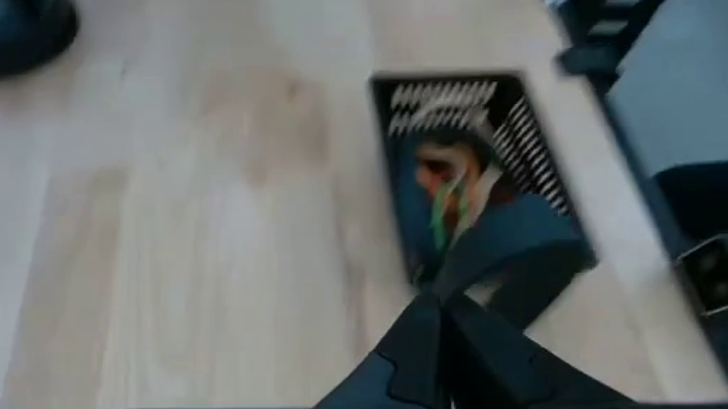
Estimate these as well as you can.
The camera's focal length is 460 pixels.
Out of the spot at (596, 59) and the spot at (203, 373), which is closer in?
spot at (203, 373)
Given the spot at (650, 16) and the spot at (568, 278), return the one farther from the camera.
spot at (650, 16)
The spot at (203, 373) and the spot at (650, 16): distance in cm? Number only.
67.4
Between the spot at (443, 83) and the spot at (560, 2), how far is it in cm? Number only.
23.1
Give the depth of the spot at (222, 397) relative to the camera. Give it in cm. Number only.
24.8
